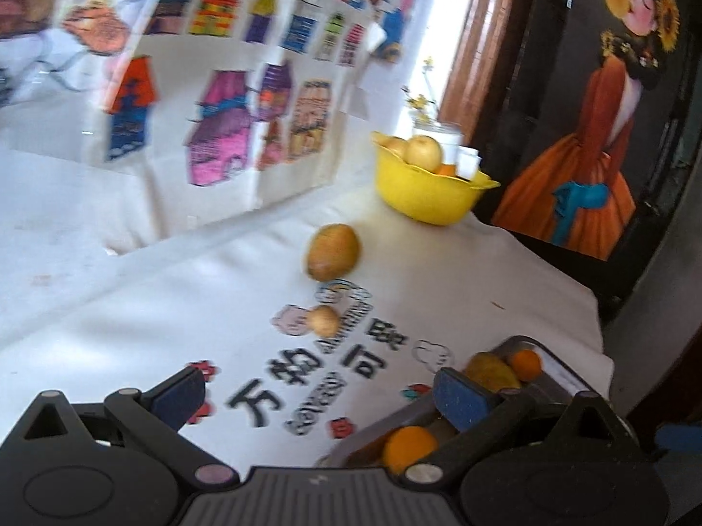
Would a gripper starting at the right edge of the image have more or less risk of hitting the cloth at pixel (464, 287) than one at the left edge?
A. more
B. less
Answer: A
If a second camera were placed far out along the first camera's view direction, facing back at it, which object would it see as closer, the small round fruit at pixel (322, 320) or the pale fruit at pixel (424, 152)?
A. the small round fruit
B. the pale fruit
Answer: B
